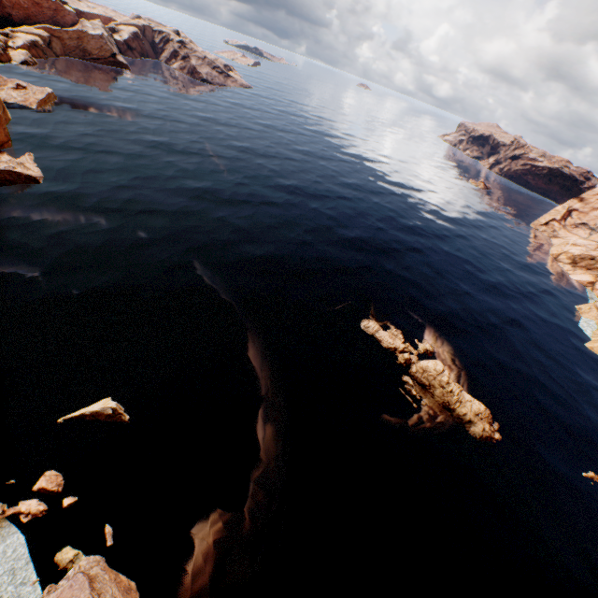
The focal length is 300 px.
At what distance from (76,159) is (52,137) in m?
8.30

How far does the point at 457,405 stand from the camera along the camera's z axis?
3006 cm

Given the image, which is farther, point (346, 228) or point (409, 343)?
point (346, 228)

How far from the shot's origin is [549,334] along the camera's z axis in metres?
47.7

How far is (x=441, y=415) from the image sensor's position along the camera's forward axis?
99.1 feet

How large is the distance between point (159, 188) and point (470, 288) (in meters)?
54.4

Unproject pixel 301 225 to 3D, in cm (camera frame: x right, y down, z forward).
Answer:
(40, -1262, 5144)

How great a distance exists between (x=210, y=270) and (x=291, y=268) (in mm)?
11006

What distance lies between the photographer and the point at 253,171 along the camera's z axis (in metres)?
63.2

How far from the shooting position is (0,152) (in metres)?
39.3

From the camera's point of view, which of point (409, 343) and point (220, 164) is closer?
point (409, 343)

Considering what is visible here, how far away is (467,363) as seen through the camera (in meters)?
37.0

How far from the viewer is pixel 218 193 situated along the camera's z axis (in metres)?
51.5

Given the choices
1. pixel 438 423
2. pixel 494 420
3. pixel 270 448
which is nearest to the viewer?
pixel 270 448

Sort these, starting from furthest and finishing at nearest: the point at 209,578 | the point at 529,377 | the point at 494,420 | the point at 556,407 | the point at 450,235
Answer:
the point at 450,235, the point at 529,377, the point at 556,407, the point at 494,420, the point at 209,578

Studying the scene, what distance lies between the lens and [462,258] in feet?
197

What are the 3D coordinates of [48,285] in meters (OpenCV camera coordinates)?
(-23.95, -1.29, 28.55)

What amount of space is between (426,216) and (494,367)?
149ft

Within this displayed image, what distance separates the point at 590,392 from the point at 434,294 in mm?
23056

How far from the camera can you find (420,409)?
30.0m

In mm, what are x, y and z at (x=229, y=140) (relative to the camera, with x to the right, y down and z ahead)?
(-17039, -38767, 73188)

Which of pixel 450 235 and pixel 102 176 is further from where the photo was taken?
pixel 450 235

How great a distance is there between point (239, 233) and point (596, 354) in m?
58.9
